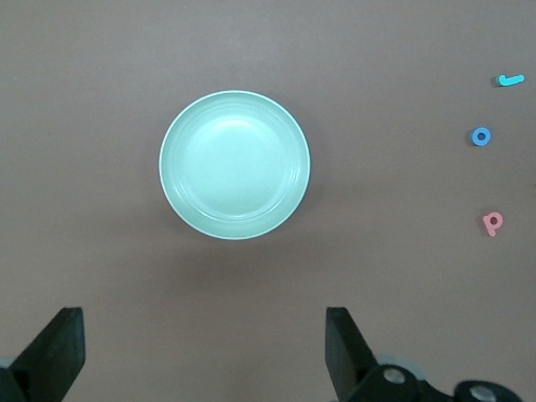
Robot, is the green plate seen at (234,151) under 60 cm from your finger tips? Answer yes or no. Yes.
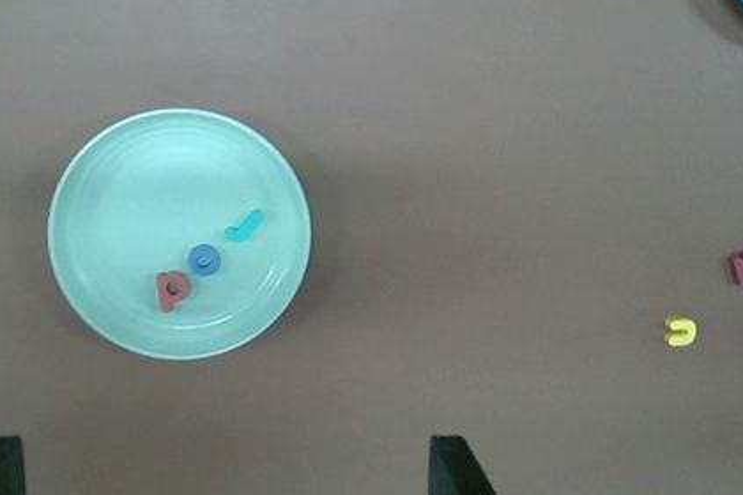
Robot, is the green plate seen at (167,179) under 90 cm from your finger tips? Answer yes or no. Yes.
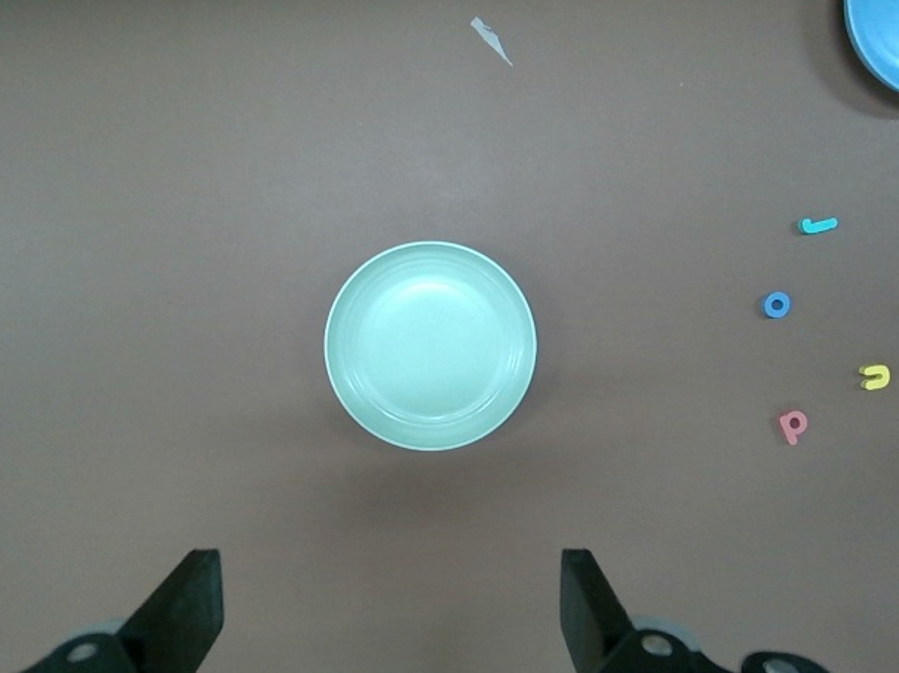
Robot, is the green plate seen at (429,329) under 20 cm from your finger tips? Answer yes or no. No.
